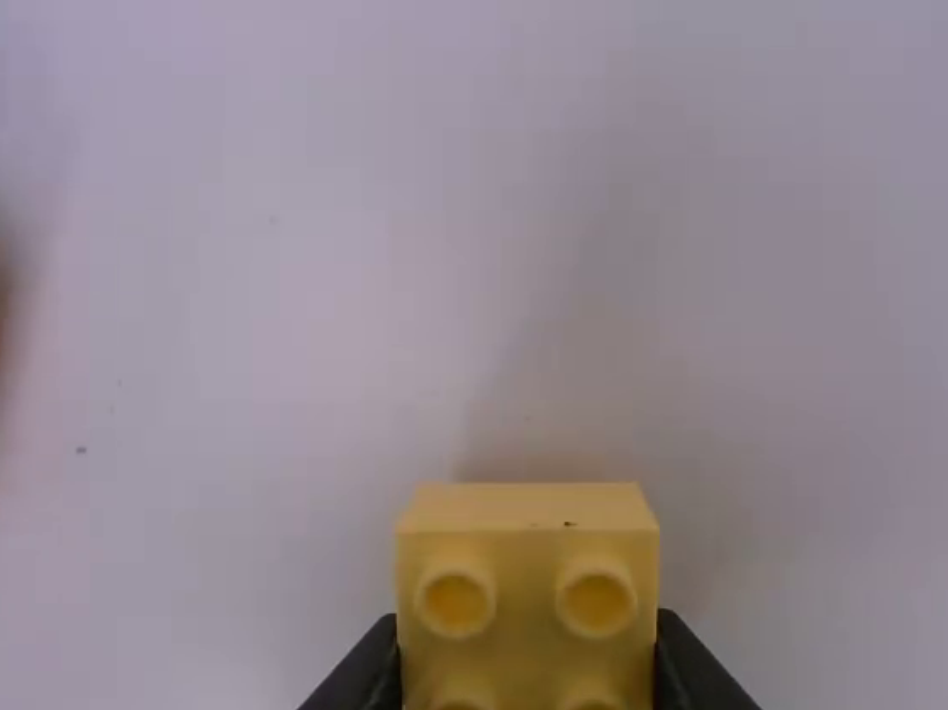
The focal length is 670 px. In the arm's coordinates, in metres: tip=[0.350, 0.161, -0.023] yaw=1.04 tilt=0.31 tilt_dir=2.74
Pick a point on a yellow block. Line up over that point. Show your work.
Yellow block: at (528, 673)
Going straight down, the gripper lands at: (530, 651)
Offset right in the image ≈ 0.000 m
Offset up in the image ≈ 0.004 m
Image right, in the arm's axes = (cos(yaw), sin(yaw)) = (cos(1.04), sin(1.04)) = (0.506, 0.862)
Image up, in the arm's axes = (-sin(yaw), cos(yaw)) = (-0.862, 0.506)
Move = offset right × image right + offset up × image up = 0.000 × (0.506, 0.862) + 0.004 × (-0.862, 0.506) = (-0.003, 0.002) m
New position = tip + move = (0.350, 0.161) + (-0.003, 0.002) = (0.347, 0.163) m
Length of the move = √((-0.003)² + 0.002²) = 0.004 m
Lined up already (within 0.02 m)? 0.004 < 0.02, so yes
